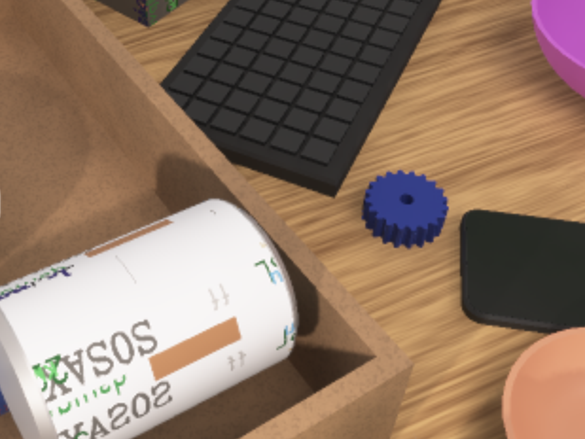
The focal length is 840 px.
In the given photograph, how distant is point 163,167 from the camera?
0.438 m

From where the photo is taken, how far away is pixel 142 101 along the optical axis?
0.422 meters

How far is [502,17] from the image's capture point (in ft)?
1.966

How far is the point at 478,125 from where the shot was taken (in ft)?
1.723

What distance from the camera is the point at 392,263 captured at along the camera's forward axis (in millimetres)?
451

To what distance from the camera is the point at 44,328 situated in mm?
285

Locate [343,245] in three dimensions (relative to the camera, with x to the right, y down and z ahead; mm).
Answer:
(26, 13, 457)

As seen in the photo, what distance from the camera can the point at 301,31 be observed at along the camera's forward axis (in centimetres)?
55.1

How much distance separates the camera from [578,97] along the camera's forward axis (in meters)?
0.548

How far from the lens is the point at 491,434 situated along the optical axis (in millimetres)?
392
